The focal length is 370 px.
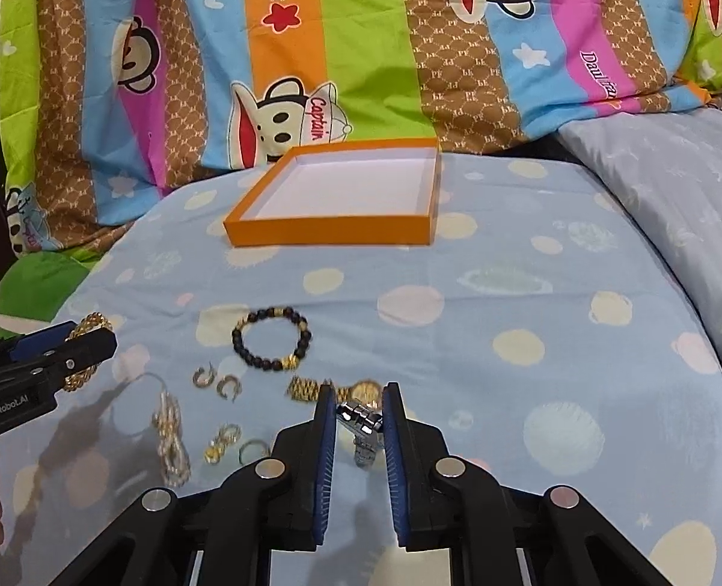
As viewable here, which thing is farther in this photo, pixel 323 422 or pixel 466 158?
pixel 466 158

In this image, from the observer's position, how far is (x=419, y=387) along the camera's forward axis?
8.64 inches

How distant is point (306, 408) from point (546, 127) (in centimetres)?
50.3

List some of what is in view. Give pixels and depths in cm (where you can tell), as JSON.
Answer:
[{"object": "orange box", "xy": [333, 232], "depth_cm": 34.0}, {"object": "gold watch", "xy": [351, 389], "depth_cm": 22.2}, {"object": "silver watch", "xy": [361, 428]}, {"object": "black bead bracelet", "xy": [270, 338]}, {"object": "striped cartoon blanket", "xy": [357, 22], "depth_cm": 52.1}, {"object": "hoop earrings", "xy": [226, 392]}]

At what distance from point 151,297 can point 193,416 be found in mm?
171

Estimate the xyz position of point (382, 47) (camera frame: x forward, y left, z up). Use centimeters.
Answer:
(52.2, -3.5, 40.8)

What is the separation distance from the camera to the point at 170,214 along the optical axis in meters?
0.485

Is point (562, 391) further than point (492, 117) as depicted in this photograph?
No

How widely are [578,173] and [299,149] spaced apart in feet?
1.255

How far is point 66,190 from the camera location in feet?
1.789

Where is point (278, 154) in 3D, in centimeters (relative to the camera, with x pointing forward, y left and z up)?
(57.4, 13.5, 22.8)

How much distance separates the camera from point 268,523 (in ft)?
0.198

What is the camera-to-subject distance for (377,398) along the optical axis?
0.699ft

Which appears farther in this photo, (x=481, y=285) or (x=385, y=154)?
(x=385, y=154)

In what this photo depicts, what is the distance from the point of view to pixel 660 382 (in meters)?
0.181

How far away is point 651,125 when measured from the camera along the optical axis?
414mm

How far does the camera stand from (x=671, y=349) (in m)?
0.195

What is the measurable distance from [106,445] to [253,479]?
0.235 m
